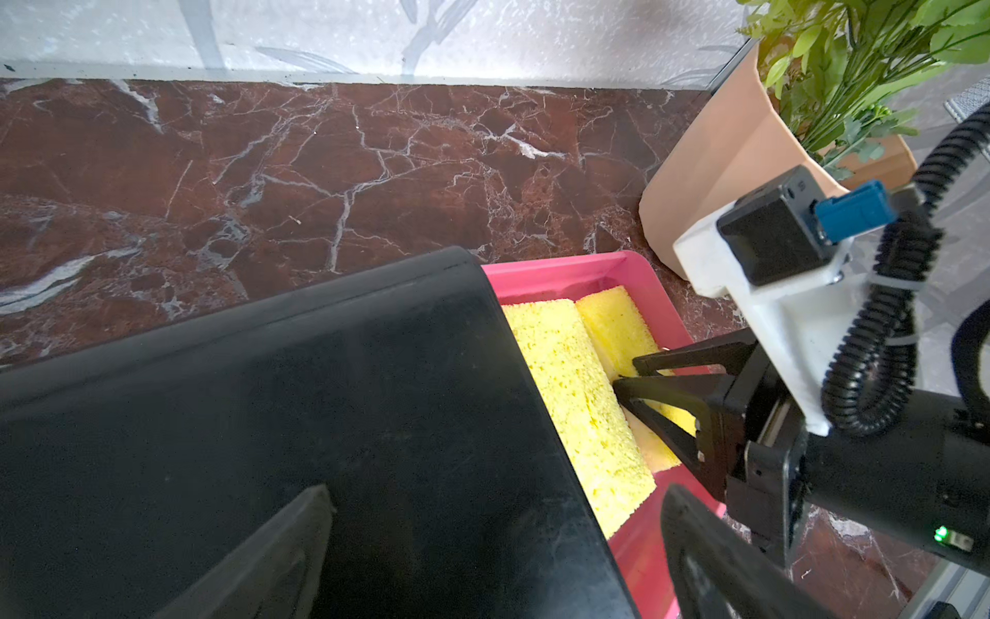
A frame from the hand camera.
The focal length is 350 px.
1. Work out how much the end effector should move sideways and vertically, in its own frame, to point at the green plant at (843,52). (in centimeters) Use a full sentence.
In gripper coordinates, pointing the fingers straight at the green plant at (843,52) calls for a shift of 28.4 centimeters to the right and 13.4 centimeters up.
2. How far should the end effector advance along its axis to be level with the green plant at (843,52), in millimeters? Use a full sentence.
Projected onto the approach axis, the distance from the fingertips to the green plant at (843,52) comes to 274 millimeters.
